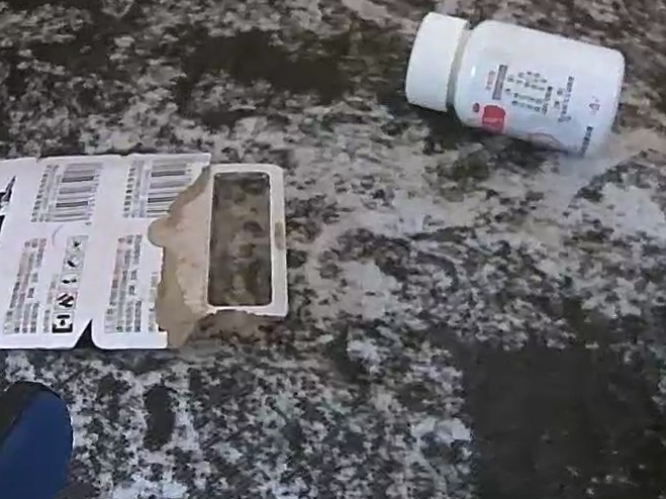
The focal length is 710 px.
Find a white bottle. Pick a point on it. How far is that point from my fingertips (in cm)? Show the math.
Where the fingertips would meet: pixel (386, 344), depth ≈ 13.1 cm
White bottle: pixel (550, 91), depth ≈ 25.6 cm
Ahead = object depth - fingertip depth = 25.6 - 13.1 = 12.5 cm
Right of the fingertips ≈ 6.0 cm
Down from the fingertips ≈ -6.0 cm
Total distance = √(ahead² + right² + down²) = √(12.5² + 6.0² + (-6.0)²) = 15.1 cm
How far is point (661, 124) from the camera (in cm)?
30.0
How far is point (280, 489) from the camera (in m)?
0.170
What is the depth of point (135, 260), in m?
0.202
